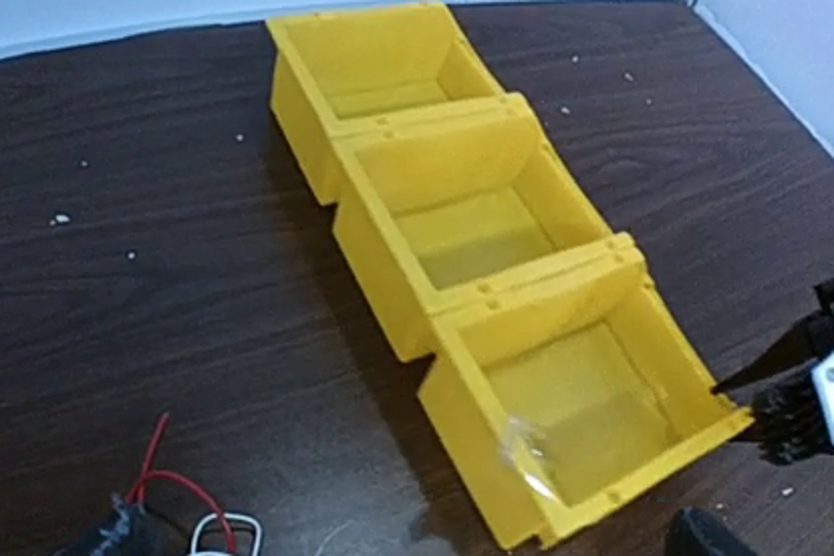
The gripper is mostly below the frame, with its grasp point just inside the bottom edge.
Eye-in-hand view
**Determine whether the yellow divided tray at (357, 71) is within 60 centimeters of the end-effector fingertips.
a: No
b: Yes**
b

